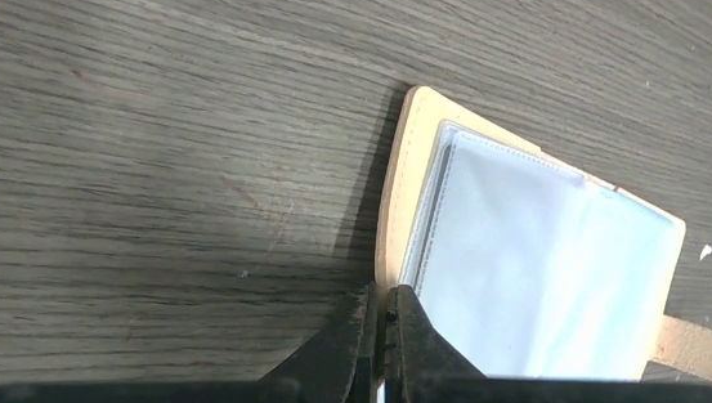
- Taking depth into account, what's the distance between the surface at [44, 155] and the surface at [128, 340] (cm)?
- 4.3 cm
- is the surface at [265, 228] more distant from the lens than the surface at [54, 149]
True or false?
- true
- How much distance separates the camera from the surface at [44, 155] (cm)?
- 11.2 cm
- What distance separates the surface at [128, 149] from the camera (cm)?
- 12.0 cm
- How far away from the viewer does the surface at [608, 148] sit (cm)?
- 20.1 cm
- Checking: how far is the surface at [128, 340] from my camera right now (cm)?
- 12.5 cm
